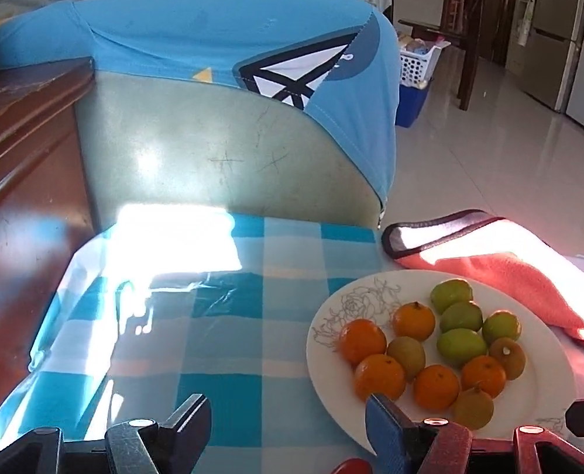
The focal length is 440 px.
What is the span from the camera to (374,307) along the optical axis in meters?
0.33

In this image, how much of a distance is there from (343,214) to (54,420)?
0.33 metres

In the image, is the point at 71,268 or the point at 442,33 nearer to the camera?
the point at 71,268

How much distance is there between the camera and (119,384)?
0.27m

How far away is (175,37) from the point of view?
0.35m

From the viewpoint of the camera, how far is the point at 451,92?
2471 millimetres

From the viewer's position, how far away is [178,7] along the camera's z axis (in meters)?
0.35

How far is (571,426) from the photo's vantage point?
0.17 metres

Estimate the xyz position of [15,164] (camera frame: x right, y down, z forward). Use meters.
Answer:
(-0.197, -0.059, 0.267)

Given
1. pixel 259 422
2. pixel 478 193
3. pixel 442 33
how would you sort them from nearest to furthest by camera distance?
pixel 259 422 < pixel 478 193 < pixel 442 33

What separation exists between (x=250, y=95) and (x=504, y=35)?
4199 millimetres

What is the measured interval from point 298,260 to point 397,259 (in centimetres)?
9.2

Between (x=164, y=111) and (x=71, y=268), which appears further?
(x=164, y=111)

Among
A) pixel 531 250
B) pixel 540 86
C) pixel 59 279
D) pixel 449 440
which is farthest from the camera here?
pixel 540 86

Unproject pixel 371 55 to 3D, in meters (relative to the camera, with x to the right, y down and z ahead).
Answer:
(0.071, -0.166, 0.369)

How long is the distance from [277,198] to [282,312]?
145 millimetres

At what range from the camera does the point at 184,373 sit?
278 millimetres

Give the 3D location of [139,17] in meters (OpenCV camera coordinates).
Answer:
(-0.136, -0.204, 0.346)

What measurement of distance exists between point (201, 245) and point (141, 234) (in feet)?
0.21

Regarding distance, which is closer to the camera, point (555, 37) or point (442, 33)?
point (442, 33)

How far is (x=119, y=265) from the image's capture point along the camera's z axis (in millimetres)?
379

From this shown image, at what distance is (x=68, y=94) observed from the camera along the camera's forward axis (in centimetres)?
31.8

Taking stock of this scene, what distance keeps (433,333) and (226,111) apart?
266 millimetres
